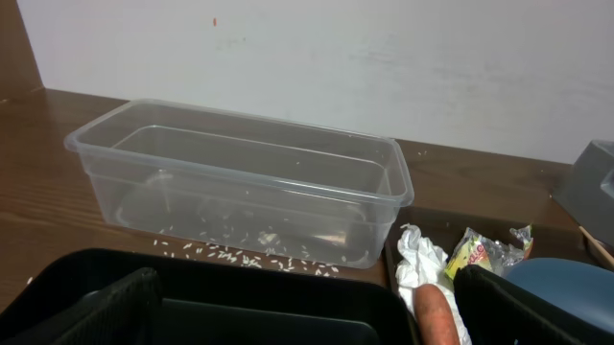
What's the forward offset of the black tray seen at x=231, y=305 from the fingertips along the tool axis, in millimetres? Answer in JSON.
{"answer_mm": 114}
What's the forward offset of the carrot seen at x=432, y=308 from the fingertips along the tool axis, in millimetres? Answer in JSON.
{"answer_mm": 110}
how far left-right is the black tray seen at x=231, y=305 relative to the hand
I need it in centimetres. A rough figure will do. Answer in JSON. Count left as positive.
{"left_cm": 6}
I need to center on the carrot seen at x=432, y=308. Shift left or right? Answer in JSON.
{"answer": "right"}
